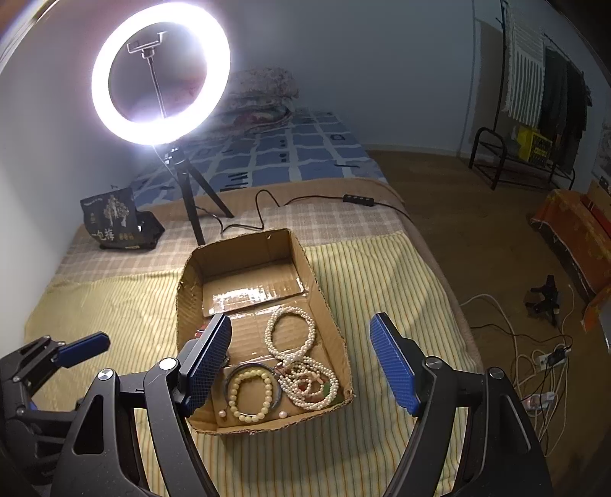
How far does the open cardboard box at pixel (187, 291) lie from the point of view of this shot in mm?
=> 305 mm
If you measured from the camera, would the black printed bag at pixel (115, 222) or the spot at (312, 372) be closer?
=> the spot at (312, 372)
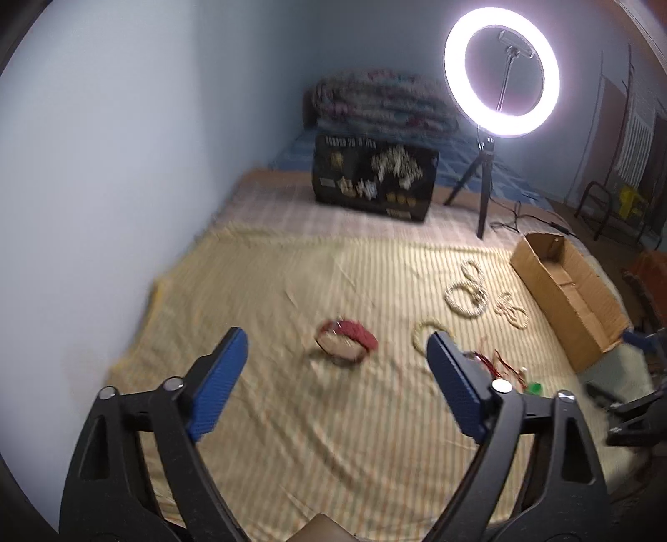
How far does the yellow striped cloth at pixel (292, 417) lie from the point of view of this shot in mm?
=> 217 mm
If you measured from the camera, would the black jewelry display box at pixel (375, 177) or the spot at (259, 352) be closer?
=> the spot at (259, 352)
